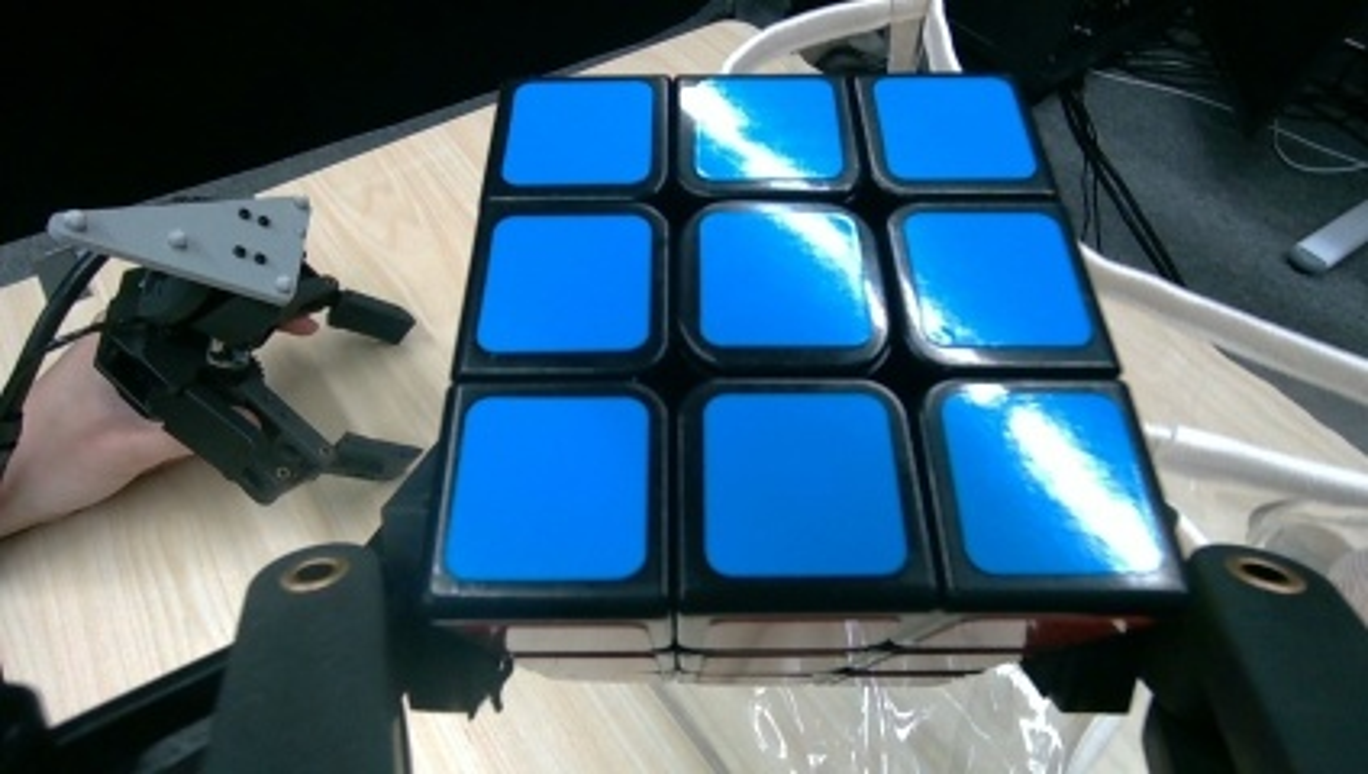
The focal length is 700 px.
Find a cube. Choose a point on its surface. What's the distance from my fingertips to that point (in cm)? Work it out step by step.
Where the fingertips would meet: at (738, 427), depth: about 11.2 cm
Cube: at (775, 346), depth: about 7.2 cm
Ahead = object depth - fingertip depth = 7.2 - 11.2 = -4.0 cm
Right of the fingertips: about 0.1 cm
Down from the fingertips: about -1.1 cm
Straight-line distance = sqrt(ahead^2 + right^2 + down^2) = sqrt((-4.0)^2 + 0.1^2 + (-1.1)^2) = 4.1 cm
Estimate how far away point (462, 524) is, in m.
0.063
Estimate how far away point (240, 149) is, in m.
0.949
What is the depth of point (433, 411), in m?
0.377
